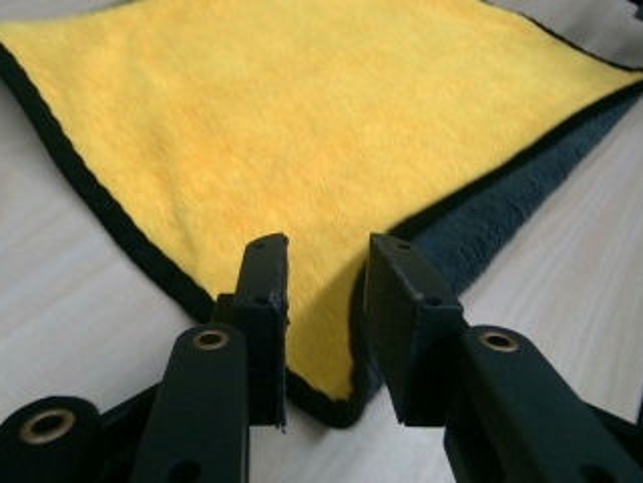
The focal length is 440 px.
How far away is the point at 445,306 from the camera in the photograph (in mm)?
77

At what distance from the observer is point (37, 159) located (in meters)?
0.177

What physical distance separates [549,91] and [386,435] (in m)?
0.281

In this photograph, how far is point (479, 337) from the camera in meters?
0.074

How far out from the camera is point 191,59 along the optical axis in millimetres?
242

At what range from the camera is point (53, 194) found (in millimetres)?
170

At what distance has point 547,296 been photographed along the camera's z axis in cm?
20.7

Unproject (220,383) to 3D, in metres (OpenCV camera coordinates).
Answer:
(-0.014, 0.020, 0.060)

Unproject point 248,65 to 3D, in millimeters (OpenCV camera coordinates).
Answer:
(-43, -103, 252)

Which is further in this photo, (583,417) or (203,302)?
(203,302)

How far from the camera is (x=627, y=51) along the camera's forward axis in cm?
40.7

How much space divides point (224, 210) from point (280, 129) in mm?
64

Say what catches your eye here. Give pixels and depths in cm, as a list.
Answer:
- cloth (286, 111): 23.7 cm

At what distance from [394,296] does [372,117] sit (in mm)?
186

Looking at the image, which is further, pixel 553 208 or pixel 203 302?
pixel 553 208

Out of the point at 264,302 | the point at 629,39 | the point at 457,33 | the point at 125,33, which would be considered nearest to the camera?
the point at 264,302

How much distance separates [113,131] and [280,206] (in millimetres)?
87

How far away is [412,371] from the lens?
0.080 meters
